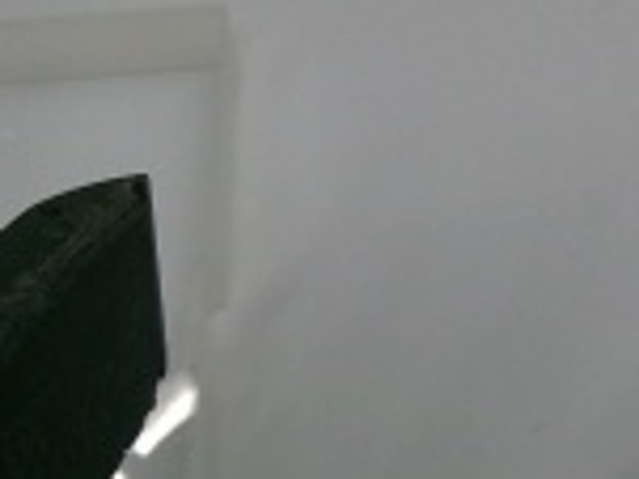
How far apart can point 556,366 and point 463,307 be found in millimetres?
24

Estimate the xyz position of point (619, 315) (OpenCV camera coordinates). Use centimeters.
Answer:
(6.5, 1.7, 19.3)

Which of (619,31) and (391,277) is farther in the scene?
(619,31)

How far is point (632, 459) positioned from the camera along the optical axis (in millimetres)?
177

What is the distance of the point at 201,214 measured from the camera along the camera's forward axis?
223 millimetres

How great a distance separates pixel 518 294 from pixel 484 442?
3.4 cm

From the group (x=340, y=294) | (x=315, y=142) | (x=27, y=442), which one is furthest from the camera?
(x=315, y=142)

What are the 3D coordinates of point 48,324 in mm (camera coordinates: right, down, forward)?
(-21, 7, 79)

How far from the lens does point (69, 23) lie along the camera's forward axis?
10.44 inches

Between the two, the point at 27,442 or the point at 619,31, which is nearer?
the point at 27,442

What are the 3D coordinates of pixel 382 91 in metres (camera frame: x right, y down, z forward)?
(0.017, -0.038, 0.236)

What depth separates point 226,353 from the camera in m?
0.202

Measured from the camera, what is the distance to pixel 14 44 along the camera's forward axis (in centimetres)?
26.3

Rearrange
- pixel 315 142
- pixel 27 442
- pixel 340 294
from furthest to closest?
1. pixel 315 142
2. pixel 340 294
3. pixel 27 442

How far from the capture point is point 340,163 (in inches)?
8.88

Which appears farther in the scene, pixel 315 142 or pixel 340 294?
pixel 315 142

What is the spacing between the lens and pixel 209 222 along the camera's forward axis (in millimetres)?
222

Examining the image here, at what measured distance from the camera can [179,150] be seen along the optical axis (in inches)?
9.23

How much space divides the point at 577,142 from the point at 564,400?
67mm

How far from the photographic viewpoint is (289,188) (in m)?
0.223

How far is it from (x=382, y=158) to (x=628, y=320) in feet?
0.231

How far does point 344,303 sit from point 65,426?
0.409 ft

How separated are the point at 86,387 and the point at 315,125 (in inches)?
6.08
